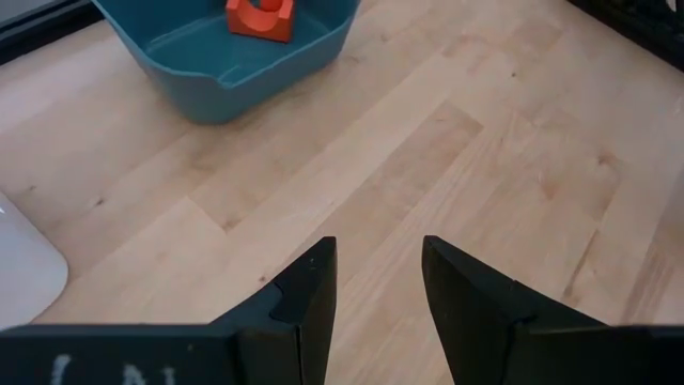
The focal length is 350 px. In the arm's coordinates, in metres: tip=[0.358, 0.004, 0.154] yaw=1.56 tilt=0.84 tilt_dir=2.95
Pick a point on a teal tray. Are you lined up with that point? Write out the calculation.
Teal tray: at (250, 60)
Where the gripper would land, going straight down: (316, 322)
Offset right in the picture ≈ -0.076 m
Offset up in the picture ≈ 0.243 m
Picture right, in the arm's axes = (cos(yaw), sin(yaw)) = (cos(1.56), sin(1.56)) = (0.011, 1.000)
Picture up, in the arm's axes = (-sin(yaw), cos(yaw)) = (-1.000, 0.011)
Move = offset right · picture right + offset up · picture up = -0.076 · (0.011, 1.000) + 0.243 · (-1.000, 0.011) = (-0.244, -0.073) m
Goal = tip + move = (0.358, 0.004) + (-0.244, -0.073) = (0.114, -0.069) m
Distance to move = √((-0.244)² + (-0.073)²) = 0.255 m
Lined up (within 0.02 m)? 0.255 ≥ 0.02, so no
